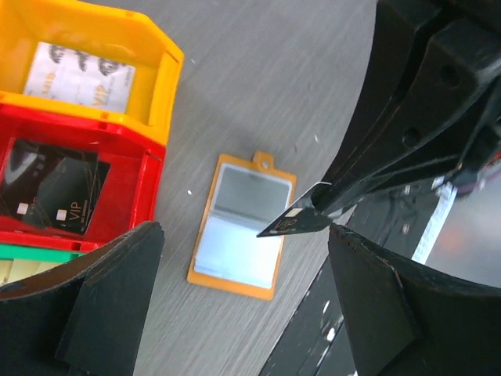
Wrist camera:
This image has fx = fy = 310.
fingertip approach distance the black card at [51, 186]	13.6 centimeters
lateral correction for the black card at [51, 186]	Left: 21.4 centimeters
